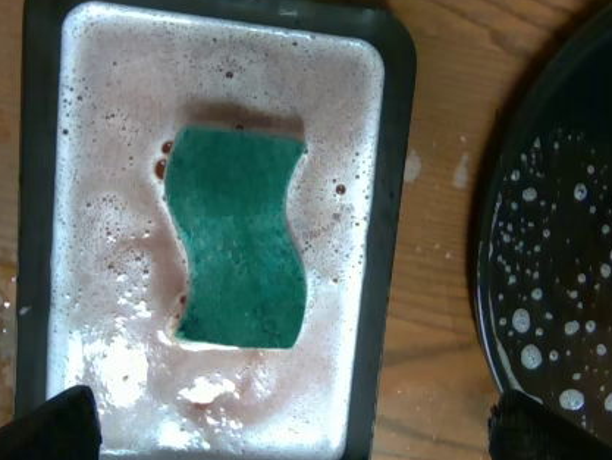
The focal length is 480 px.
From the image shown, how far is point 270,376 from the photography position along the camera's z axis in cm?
27.9

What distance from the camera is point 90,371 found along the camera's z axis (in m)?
0.260

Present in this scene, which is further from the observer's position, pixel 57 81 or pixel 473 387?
pixel 473 387

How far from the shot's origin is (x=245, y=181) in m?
0.247

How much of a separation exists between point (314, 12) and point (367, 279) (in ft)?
0.487

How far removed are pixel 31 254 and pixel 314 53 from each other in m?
0.182

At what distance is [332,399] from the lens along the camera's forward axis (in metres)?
0.285

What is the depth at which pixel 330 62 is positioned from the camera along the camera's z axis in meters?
0.269

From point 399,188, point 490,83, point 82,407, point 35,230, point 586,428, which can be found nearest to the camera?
point 82,407

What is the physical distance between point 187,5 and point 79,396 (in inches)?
8.62

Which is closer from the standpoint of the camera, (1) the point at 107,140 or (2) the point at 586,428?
(1) the point at 107,140

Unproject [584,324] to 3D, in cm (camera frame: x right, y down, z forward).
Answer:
(18.6, 6.3, 31.8)

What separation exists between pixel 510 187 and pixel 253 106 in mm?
164

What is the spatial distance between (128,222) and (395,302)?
0.544 feet

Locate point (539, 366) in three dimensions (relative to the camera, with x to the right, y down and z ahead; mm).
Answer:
(154, 91, 314)

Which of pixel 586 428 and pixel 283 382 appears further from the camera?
pixel 586 428

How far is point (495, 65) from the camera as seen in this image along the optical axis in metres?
0.296

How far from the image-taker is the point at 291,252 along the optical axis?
10.31 inches

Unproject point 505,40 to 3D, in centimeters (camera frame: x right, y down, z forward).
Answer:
(12.2, -11.5, 29.6)

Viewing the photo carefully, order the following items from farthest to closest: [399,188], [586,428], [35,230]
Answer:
[586,428] → [399,188] → [35,230]

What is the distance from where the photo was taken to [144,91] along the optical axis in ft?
0.832

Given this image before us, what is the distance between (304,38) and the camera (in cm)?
26.4

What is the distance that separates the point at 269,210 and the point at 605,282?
233 mm
